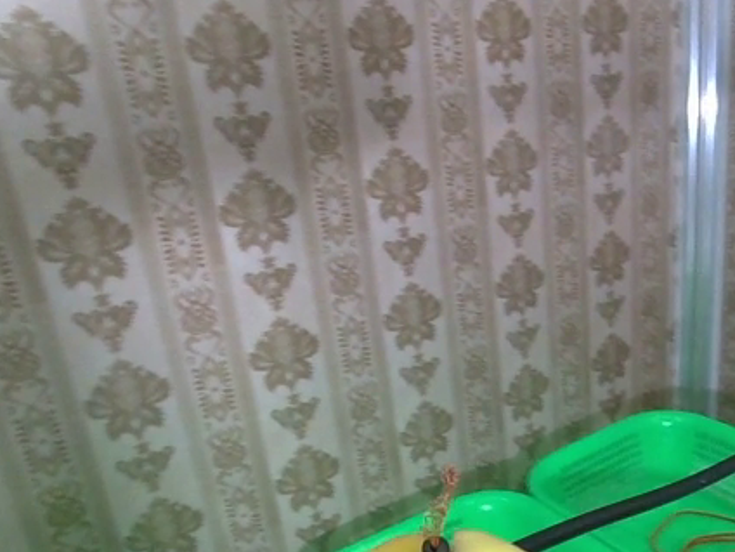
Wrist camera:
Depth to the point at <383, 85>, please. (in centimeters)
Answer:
64.3 cm
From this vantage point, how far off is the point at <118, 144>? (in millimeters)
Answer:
552 mm
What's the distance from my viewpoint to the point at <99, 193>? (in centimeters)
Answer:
55.2 cm
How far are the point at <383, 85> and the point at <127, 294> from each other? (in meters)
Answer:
0.294 m
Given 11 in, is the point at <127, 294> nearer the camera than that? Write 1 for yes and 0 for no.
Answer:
0
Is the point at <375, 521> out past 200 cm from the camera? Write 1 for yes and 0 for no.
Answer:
0
